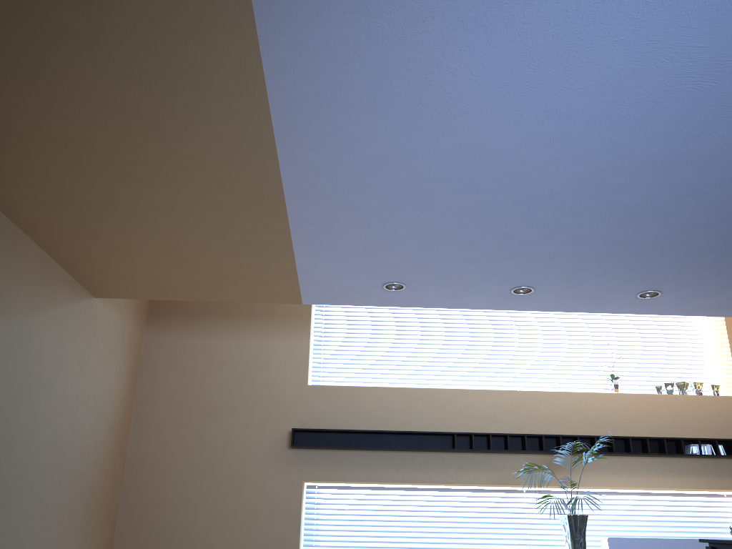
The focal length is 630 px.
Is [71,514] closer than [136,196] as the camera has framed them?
No

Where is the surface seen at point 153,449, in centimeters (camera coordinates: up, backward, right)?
(-188, -752, -253)

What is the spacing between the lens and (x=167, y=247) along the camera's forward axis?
17.0ft

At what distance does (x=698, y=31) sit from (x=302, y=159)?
217 centimetres

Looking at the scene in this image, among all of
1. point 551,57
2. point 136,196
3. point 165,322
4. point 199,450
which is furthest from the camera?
point 165,322

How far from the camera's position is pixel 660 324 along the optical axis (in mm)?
8706

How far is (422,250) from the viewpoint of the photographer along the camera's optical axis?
5.13 m

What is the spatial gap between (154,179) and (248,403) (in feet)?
13.8

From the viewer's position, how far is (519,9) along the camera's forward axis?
2.71m

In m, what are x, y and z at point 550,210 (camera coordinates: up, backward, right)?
(0.56, -4.44, 1.29)

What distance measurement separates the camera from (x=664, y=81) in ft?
10.3

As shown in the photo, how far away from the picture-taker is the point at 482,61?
3.02 metres

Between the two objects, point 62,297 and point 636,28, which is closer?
point 636,28

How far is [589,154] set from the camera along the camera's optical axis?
12.3 feet

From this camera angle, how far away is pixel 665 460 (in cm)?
772

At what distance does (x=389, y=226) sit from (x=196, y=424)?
4.21 meters

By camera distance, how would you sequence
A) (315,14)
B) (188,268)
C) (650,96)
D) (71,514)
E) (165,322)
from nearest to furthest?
(315,14) < (650,96) < (188,268) < (71,514) < (165,322)

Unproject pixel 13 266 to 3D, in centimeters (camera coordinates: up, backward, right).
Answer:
(19, -481, -268)

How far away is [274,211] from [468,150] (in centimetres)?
151

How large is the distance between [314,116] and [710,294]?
445 centimetres

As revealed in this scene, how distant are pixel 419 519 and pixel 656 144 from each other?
5.55m

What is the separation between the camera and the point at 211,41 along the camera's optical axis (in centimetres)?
293

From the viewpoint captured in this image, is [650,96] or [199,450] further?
[199,450]
